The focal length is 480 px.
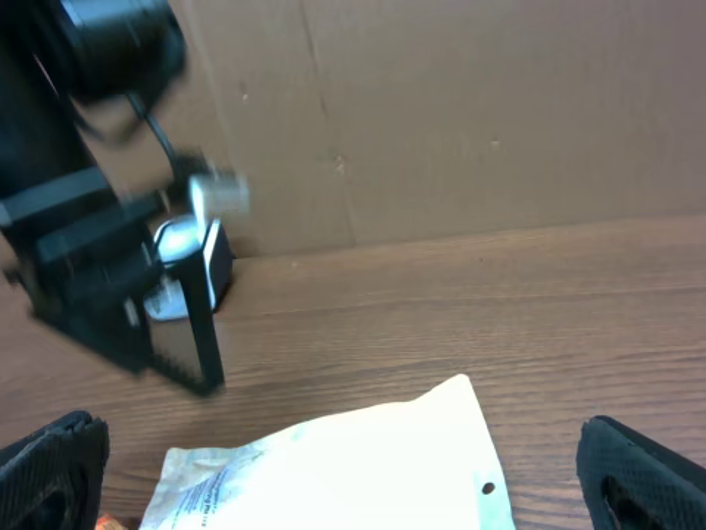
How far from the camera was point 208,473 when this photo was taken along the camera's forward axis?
333 millimetres

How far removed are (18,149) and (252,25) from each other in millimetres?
408

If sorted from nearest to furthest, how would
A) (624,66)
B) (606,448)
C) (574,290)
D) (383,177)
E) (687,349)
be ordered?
(606,448)
(687,349)
(574,290)
(624,66)
(383,177)

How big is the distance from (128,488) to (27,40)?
0.297m

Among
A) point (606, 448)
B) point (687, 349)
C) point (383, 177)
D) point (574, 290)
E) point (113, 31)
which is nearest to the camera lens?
point (606, 448)

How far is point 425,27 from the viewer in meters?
0.524

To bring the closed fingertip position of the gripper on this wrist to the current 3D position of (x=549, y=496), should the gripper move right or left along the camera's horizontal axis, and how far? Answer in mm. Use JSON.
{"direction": "right", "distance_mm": 115}

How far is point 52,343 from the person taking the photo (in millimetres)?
582

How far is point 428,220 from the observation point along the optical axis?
0.630m

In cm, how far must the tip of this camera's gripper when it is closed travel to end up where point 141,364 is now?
18.8

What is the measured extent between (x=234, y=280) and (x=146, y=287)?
401 millimetres

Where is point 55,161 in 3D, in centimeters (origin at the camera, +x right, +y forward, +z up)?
(-14.7, 23.3, 5.1)

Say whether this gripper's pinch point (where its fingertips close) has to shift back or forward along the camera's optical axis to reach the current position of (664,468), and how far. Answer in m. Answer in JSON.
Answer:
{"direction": "back", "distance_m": 0.023}

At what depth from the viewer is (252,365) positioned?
0.455 m

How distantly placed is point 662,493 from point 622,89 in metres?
0.553

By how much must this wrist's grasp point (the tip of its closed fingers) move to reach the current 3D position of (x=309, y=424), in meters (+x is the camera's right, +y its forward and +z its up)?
(-0.031, 0.250, -0.081)

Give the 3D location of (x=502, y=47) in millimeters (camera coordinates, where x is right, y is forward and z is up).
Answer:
(163, 518, 237)

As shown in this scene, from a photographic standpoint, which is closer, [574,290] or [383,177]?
[574,290]

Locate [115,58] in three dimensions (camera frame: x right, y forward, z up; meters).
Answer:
(-0.123, 0.244, 0.107)

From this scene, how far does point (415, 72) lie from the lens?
549 mm

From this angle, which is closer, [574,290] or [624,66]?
[574,290]

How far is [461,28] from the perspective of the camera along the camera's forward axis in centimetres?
51.8

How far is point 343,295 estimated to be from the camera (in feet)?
1.791

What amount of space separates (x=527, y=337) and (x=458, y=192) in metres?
0.249

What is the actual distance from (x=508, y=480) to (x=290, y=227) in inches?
18.45

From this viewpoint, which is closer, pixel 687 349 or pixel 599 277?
pixel 687 349

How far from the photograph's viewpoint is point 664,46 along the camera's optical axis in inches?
19.15
